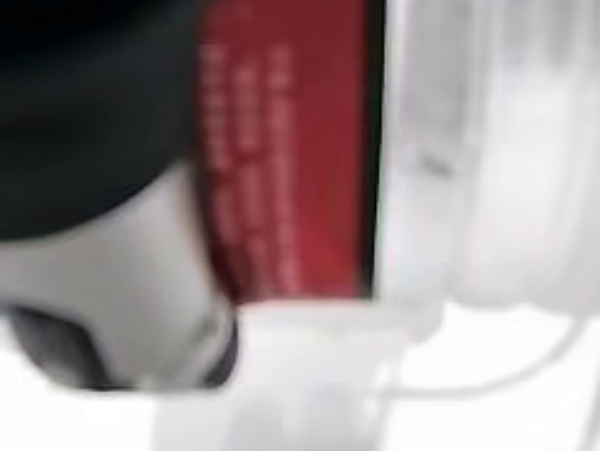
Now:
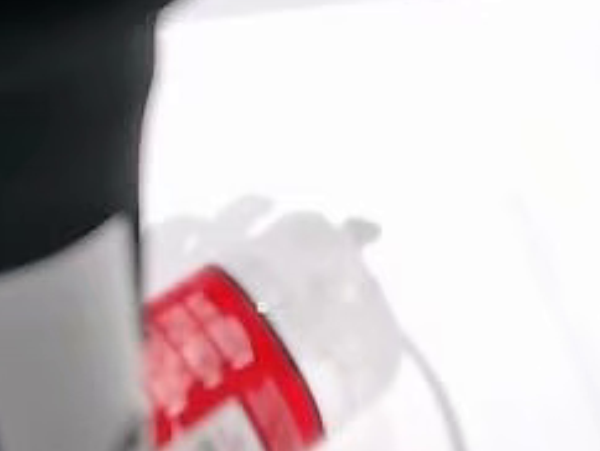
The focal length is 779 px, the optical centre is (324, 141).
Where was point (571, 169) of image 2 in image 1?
out of view
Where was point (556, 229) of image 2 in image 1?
out of view
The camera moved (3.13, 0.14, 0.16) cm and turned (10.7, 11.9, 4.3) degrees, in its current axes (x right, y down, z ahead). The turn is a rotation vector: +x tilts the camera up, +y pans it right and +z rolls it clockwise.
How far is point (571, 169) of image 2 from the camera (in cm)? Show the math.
Match in image 1: out of view, so can't triangulate
Depth ≈ 31.4 cm
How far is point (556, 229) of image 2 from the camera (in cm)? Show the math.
Match in image 1: out of view, so can't triangulate
Depth ≈ 29.6 cm
